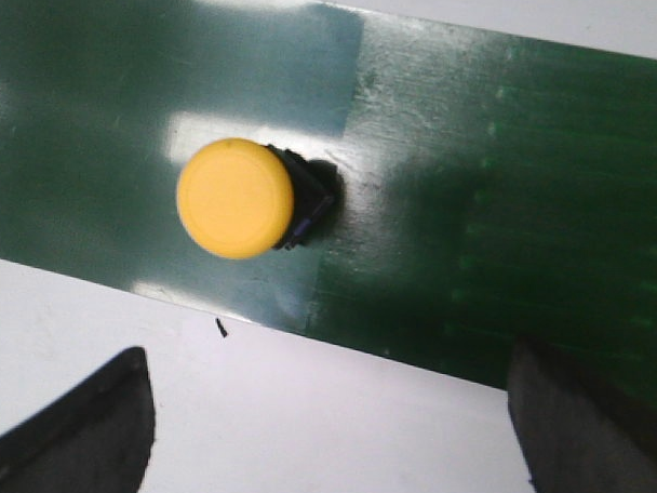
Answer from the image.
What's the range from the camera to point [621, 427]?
About 7.9 cm from the camera.

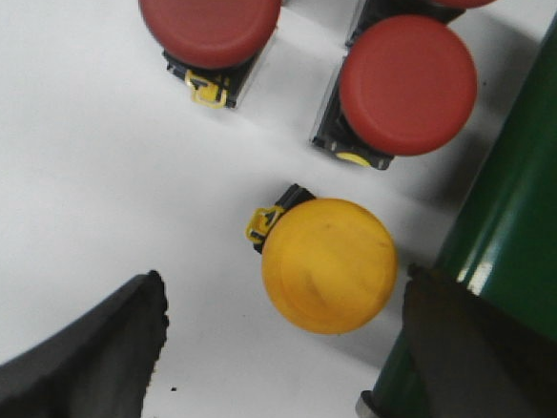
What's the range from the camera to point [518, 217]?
About 13.9 cm from the camera.

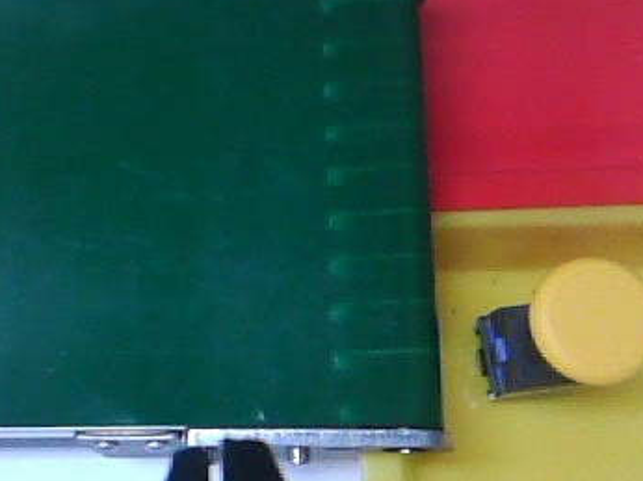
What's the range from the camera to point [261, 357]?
About 27.6 cm from the camera.

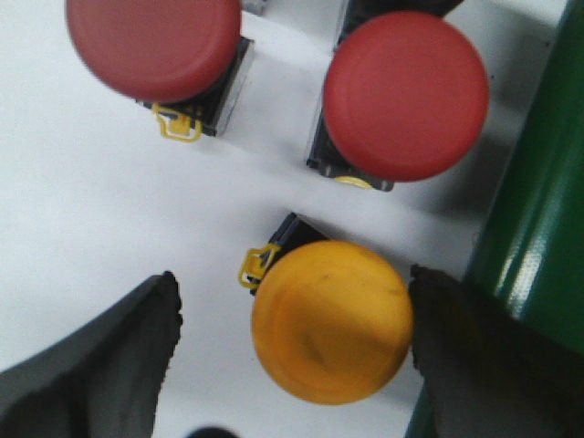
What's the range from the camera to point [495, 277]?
About 11.5 cm from the camera.

